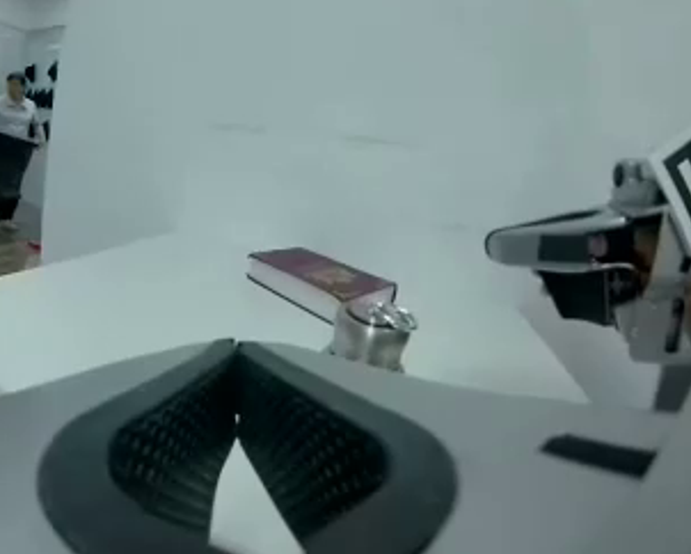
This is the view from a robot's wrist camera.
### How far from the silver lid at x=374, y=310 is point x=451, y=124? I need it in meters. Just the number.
0.571

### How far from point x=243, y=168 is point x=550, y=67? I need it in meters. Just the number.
0.710

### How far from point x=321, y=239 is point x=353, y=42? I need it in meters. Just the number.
0.442

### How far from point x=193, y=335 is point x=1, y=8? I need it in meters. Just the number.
5.206

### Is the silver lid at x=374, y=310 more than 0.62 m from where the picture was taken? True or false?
False.

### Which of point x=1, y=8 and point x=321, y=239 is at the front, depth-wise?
point x=321, y=239

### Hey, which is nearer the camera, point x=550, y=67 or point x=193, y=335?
point x=193, y=335

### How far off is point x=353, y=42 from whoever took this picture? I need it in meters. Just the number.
0.645

